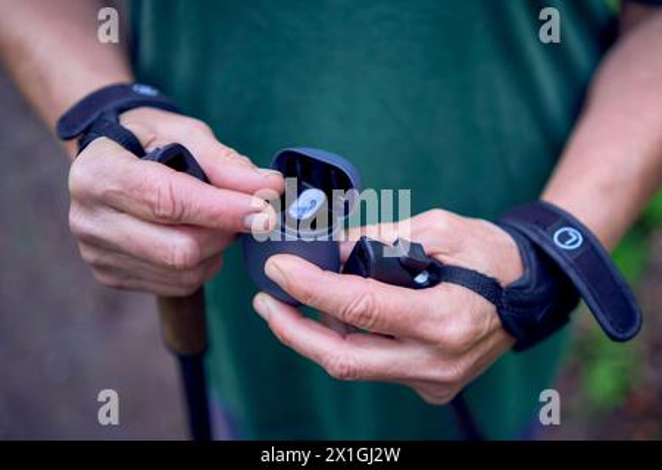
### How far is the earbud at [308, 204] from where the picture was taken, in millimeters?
It's roughly 453 millimeters from the lens.

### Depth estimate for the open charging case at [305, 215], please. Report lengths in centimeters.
Looks like 45.2 centimeters.

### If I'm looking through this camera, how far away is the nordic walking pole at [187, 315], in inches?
I'd estimate 21.3 inches.

